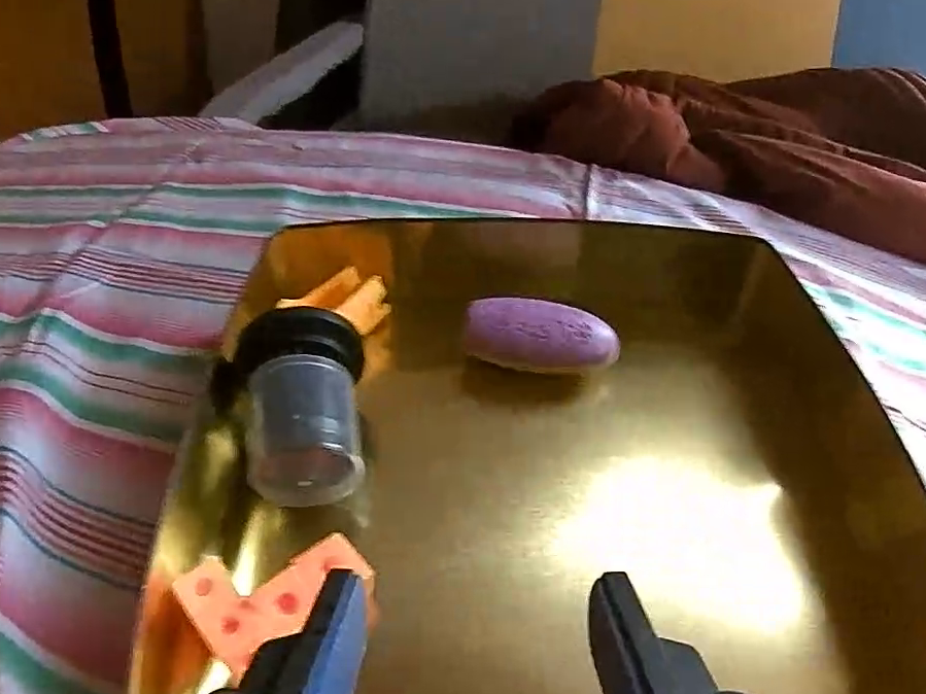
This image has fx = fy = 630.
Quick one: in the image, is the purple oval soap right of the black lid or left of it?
right

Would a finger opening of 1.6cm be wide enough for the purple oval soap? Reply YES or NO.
NO

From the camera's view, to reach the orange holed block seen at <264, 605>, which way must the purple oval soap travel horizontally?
left

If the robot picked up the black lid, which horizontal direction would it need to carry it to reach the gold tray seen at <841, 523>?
right

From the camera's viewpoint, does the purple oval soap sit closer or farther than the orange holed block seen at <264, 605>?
farther

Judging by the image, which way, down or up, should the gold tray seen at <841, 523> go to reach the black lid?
up

